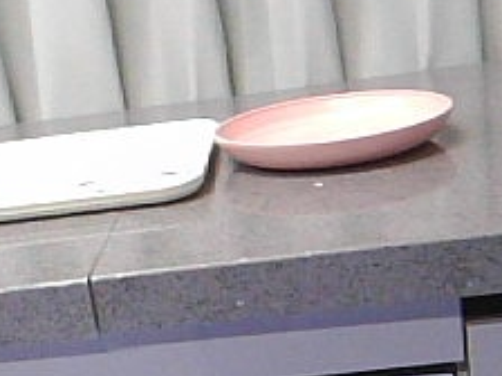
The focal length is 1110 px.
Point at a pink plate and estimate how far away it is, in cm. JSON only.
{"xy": [337, 119], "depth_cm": 99.6}
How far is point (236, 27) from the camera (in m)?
1.28
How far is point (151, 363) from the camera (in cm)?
72.1
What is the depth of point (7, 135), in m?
1.25
